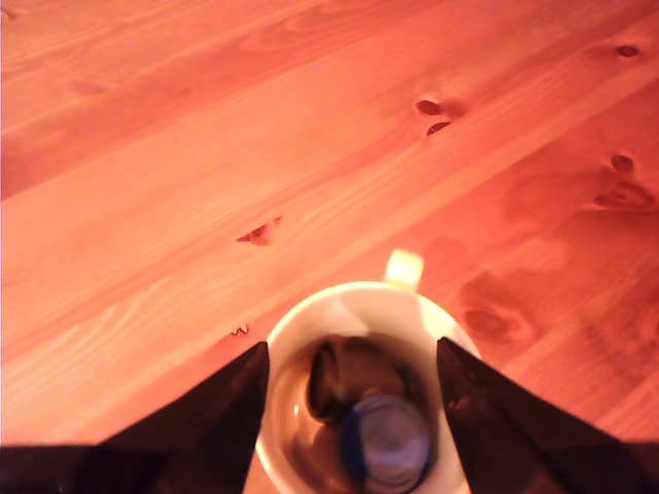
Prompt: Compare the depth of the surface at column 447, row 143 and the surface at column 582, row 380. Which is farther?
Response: the surface at column 447, row 143

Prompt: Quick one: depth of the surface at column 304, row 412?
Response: 0.221 metres

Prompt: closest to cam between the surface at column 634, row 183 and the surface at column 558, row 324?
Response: the surface at column 558, row 324

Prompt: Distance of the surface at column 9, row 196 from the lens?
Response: 0.273 metres

